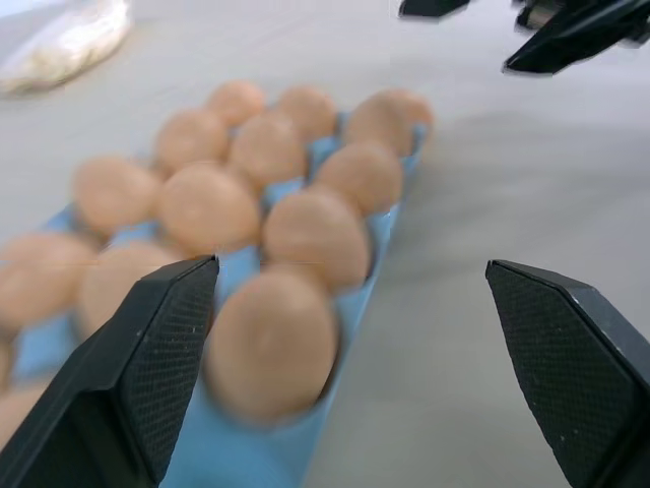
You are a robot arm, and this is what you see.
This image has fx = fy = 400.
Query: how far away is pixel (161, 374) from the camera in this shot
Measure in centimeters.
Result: Roughly 6.7 centimeters.
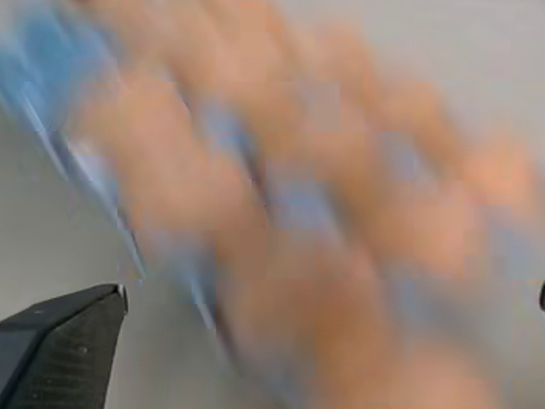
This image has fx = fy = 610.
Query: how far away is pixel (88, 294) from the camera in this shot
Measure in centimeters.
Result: Roughly 9.6 centimeters.
